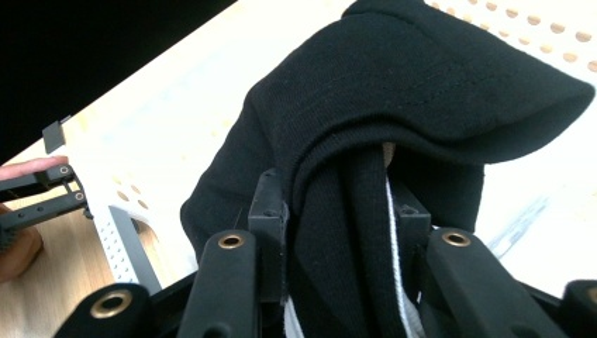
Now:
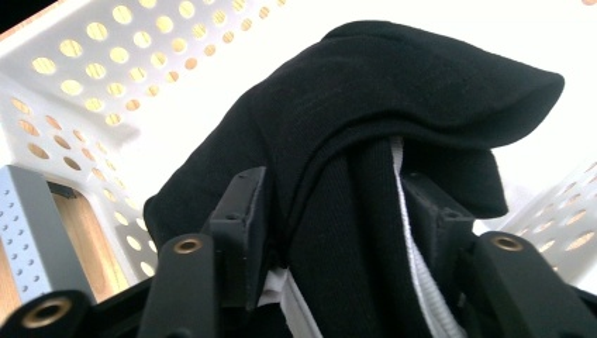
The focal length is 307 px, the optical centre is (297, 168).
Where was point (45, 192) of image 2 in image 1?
[130, 225]
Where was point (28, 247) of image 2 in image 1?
[124, 261]
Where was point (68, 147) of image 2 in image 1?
[139, 192]
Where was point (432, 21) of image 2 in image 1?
hidden
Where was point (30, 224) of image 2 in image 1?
[124, 246]
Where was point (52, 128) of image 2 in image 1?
[129, 179]
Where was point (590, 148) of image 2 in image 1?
[564, 172]
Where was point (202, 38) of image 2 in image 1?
[235, 102]
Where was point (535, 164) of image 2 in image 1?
[517, 187]
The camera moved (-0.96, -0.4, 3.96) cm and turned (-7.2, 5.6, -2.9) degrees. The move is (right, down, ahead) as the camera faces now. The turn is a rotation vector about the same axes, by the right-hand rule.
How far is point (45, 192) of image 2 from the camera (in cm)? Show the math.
Match in image 1: (130, 225)
Lens distortion: small
Corrected for the turn = (130, 225) rotated by (7.2, -5.6, 2.9) degrees = (90, 178)
Disparity in x = 90 - 45 = 45 px
Pixels from centre = 90 - 297 = -207 px
Depth = (focal length * move right - pixels from centre * move ahead) / disparity = (307 * (-0.96) - (-207) * 3.96) / 45 = (-294.72 - (-819.72)) / 45 = 525 / 45 = 11.7 cm
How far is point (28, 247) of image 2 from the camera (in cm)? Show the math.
Match in image 1: (124, 261)
Lens distortion: small
Corrected for the turn = (124, 261) rotated by (7.2, -5.6, 2.9) degrees = (84, 215)
Disparity in x = 84 - 28 = 56 px
Pixels from centre = 84 - 297 = -213 px
Depth = (focal length * move right - pixels from centre * move ahead) / disparity = (307 * (-0.96) - (-213) * 3.96) / 56 = (-294.72 - (-843.48)) / 56 = 548.76 / 56 = 9.8 cm
